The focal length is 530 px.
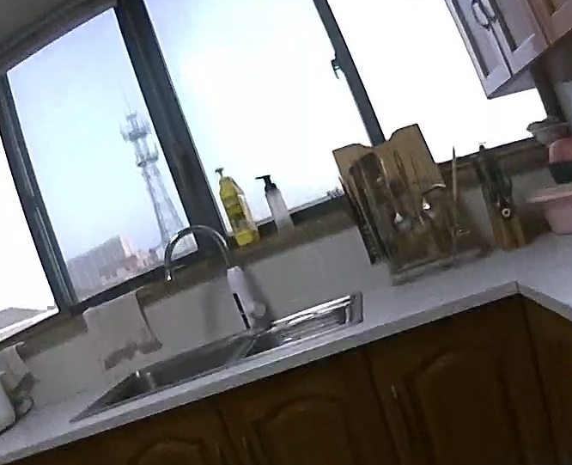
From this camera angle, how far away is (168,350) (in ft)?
5.682

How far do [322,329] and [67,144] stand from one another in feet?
4.430

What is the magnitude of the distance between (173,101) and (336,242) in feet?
2.706

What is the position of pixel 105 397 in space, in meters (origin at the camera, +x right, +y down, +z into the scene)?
(-0.542, 0.465, 1.449)

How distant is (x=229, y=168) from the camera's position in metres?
1.882

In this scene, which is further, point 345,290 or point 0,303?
point 0,303

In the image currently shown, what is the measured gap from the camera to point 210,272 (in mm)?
1714

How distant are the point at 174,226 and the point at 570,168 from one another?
4.363 ft

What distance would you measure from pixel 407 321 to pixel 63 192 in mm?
1497

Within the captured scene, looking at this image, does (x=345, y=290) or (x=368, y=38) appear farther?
(x=368, y=38)

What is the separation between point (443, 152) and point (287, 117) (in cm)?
55.1

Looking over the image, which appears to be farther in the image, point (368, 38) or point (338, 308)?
point (368, 38)

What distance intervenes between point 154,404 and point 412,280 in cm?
78.7

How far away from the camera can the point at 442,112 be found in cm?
176.6

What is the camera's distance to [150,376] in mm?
1564

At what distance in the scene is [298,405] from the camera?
1.117 meters

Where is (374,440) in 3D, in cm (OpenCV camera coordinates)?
(19.8, 45.5, 109.4)

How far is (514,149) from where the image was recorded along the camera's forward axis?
160.0cm

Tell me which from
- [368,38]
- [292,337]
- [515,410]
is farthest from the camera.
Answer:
[368,38]

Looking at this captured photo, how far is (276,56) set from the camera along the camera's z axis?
187.5 cm

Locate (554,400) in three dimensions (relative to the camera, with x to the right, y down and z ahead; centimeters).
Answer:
(56.4, 32.6, 96.5)

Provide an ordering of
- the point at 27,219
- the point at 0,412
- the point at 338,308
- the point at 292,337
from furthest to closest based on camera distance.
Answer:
1. the point at 27,219
2. the point at 0,412
3. the point at 338,308
4. the point at 292,337

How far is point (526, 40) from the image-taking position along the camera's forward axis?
3.883 feet
